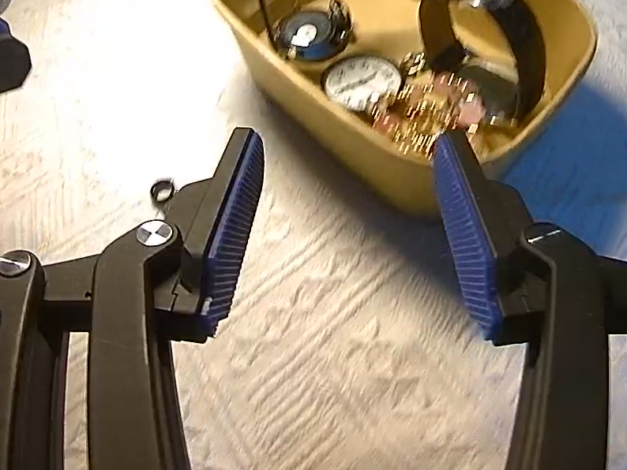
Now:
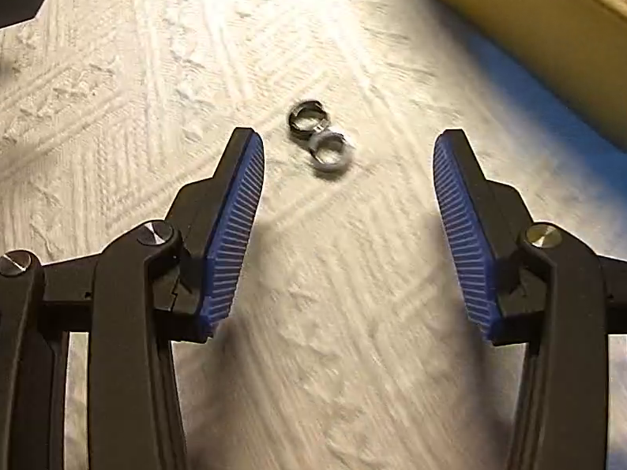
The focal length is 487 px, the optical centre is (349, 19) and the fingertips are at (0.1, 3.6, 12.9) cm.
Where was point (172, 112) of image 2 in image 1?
[79, 187]
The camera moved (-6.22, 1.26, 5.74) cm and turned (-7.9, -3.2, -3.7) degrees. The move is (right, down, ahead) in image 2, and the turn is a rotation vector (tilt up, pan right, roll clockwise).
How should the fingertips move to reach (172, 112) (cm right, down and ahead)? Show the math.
Match in image 1: (79, 187)
Lens distortion: too large to triangulate
Depth by eye ≈ 15.7 cm
Right of the camera ≈ -6.1 cm
Down from the camera ≈ 3.2 cm
Offset = (right, down, depth) − fingertips = (-6.1, 3.2, 15.7) − (0.1, 3.6, 12.9) = (-6.2, -0.4, 2.8) cm
Would closing now pinch that exact spot? no
